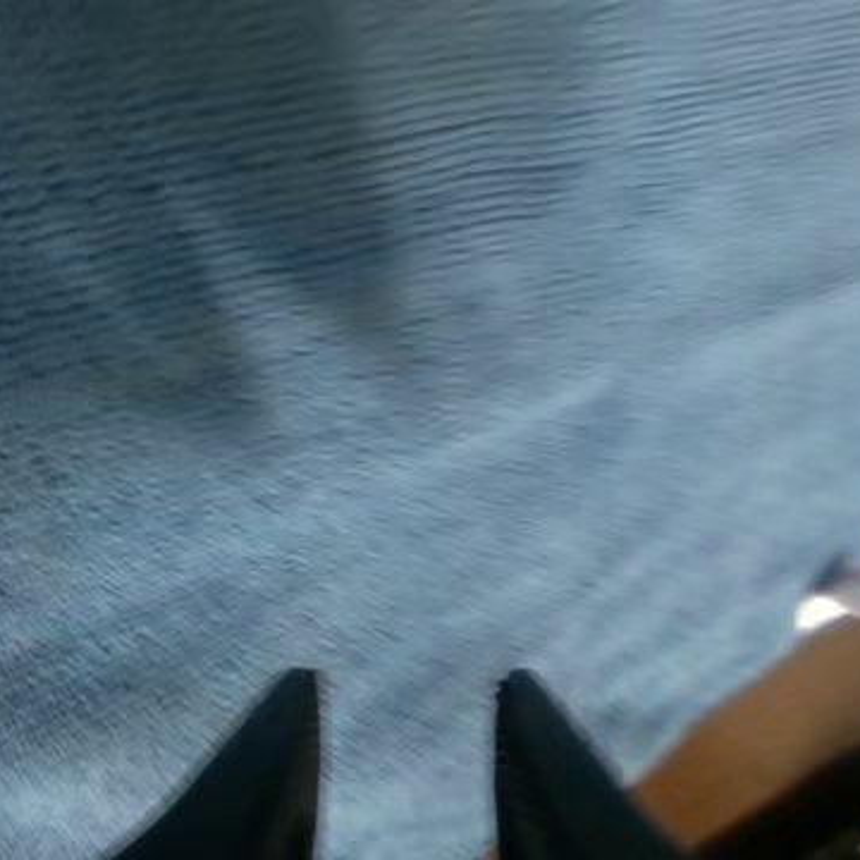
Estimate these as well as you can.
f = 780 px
From the hand's current position, the cloth at pixel (237, 338) is to the left.
To point right at the cloth at pixel (237, 338), the image-frame shift for the gripper is up.
The depth of the cloth at pixel (237, 338) is 4 in.
